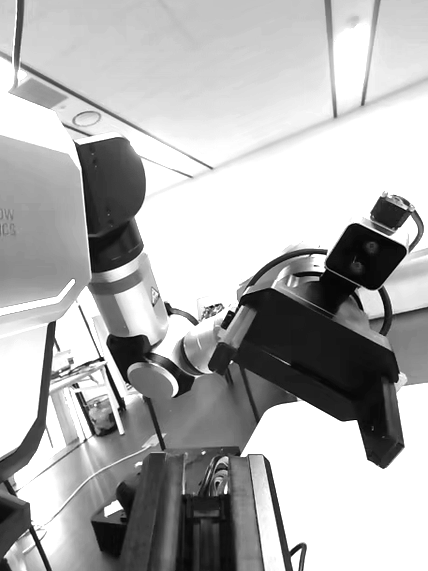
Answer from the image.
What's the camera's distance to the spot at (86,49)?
approx. 2.68 metres
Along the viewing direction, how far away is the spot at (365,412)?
approx. 0.24 metres
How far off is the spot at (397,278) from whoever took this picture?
approx. 4.88 metres
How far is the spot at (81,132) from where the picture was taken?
approx. 3.83 metres
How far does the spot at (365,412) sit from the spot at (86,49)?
approx. 3.22 metres
